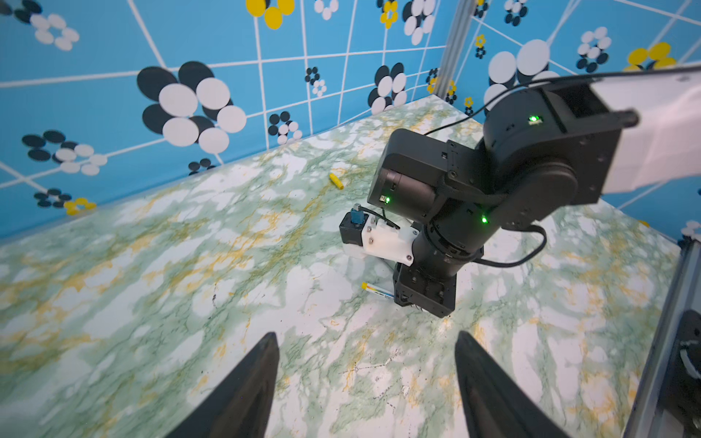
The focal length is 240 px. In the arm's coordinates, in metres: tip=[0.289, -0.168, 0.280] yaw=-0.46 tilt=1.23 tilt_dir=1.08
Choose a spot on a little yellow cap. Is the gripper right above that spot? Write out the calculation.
Little yellow cap: pixel (336, 181)
Where the gripper would land: (342, 418)
Error right in the picture ≈ -0.031 m
Error up in the picture ≈ 0.361 m
Picture right, in the arm's axes = (cos(yaw), sin(yaw)) = (cos(-0.46), sin(-0.46)) = (0.896, -0.444)
Picture up, in the arm's axes = (-sin(yaw), cos(yaw)) = (0.444, 0.896)
Move = error right * picture right + error up * picture up = -0.031 * (0.896, -0.444) + 0.361 * (0.444, 0.896) = (0.133, 0.337) m
New position = tip + move = (0.289, -0.168) + (0.133, 0.337) = (0.422, 0.169) m
Distance to move = sqrt(0.133^2 + 0.337^2) = 0.362 m
Lined up (within 0.02 m)? 0.362 >= 0.02, so no
